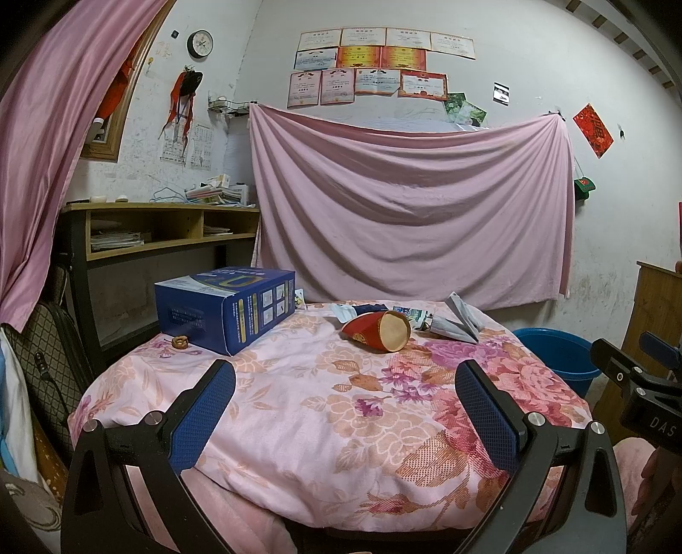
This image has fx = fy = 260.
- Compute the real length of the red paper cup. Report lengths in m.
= 0.094
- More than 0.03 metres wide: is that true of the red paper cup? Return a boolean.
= True
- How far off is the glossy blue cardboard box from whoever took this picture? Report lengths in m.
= 0.259
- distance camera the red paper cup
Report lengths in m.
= 0.301
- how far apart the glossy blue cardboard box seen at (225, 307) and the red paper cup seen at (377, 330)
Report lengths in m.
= 0.173
